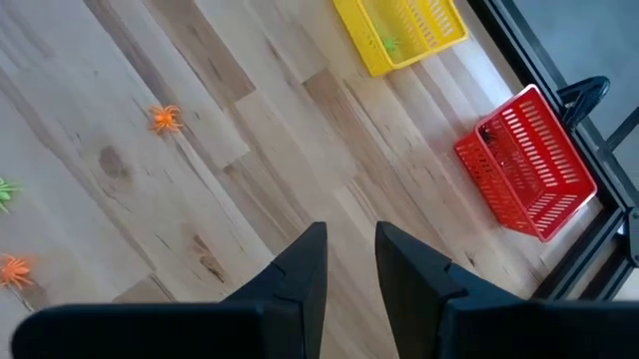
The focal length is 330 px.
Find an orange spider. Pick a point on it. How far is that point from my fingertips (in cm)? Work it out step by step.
Where the fingertips would meet: pixel (357, 234), depth ≈ 10.9 cm
Orange spider: pixel (16, 269), depth ≈ 25.9 cm
Forward = object depth − fingertip depth = 25.9 − 10.9 = 15.0 cm
Right of the fingertips ≈ -26.0 cm
Down from the fingertips ≈ 5.4 cm
Distance = √(forward² + right² + down²) = √(15.0² + (-26.0)² + 5.4²) = 30.5 cm
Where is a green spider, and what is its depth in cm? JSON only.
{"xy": [7, 187], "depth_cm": 26.4}
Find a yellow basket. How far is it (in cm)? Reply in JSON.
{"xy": [402, 30], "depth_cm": 40.3}
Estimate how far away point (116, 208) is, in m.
0.286
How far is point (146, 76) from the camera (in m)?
0.309
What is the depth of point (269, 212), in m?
0.325
